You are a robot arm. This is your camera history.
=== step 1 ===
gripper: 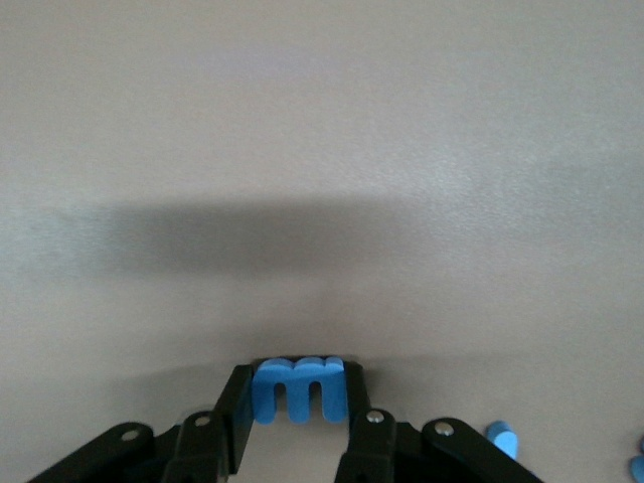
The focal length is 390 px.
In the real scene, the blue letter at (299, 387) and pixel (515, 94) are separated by 137mm, point to point.
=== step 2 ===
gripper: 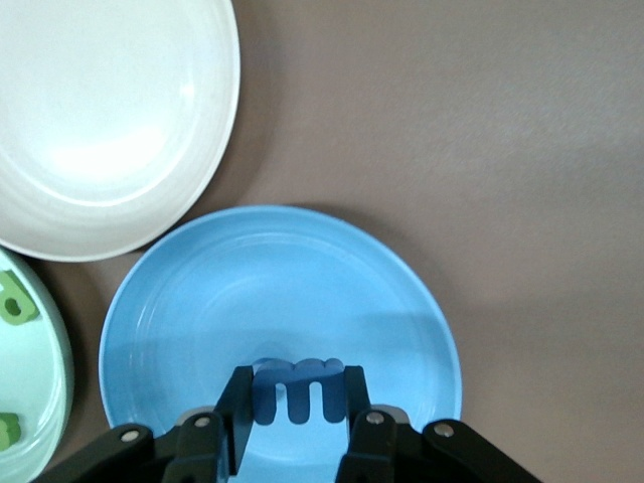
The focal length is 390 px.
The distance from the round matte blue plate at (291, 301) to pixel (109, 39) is 180mm.
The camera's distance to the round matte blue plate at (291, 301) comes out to 223mm.
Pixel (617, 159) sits 198mm from the camera.
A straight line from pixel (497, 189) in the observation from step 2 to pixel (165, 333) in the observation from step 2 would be 206mm long.
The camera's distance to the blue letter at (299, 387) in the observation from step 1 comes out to 147mm.
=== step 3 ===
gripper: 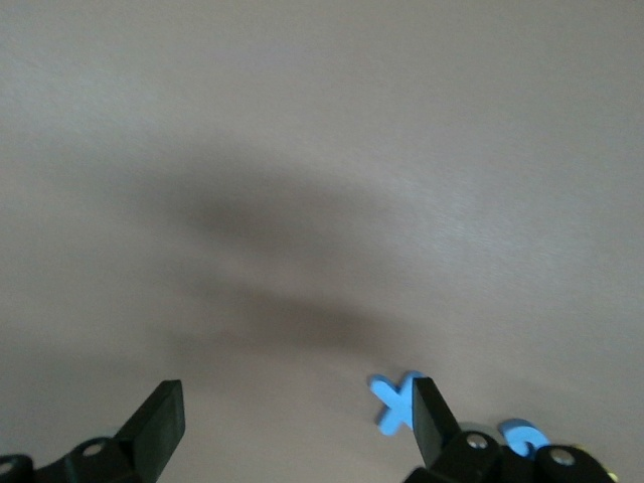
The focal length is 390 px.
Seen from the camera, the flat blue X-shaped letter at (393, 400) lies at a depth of 212mm.
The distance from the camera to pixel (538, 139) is 201mm.
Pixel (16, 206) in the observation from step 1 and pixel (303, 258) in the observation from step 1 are 119mm apart.
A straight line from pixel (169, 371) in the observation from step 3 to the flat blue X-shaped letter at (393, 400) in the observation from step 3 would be 128mm long.
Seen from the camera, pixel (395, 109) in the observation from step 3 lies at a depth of 204mm.
